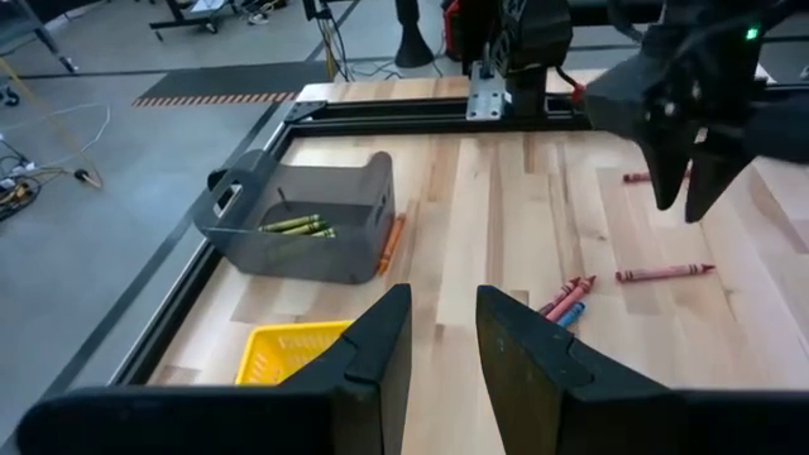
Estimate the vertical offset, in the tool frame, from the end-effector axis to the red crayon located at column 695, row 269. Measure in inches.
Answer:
4.5 inches down
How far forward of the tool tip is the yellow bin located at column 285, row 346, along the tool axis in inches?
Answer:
about 8.1 inches
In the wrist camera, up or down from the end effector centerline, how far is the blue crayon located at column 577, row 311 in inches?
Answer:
5.6 inches down
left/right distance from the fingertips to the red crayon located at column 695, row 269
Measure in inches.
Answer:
10.5 inches right
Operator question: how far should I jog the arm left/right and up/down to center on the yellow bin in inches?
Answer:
4.7 inches left, 6.4 inches down
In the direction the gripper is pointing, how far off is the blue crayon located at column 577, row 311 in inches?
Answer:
about 9.1 inches
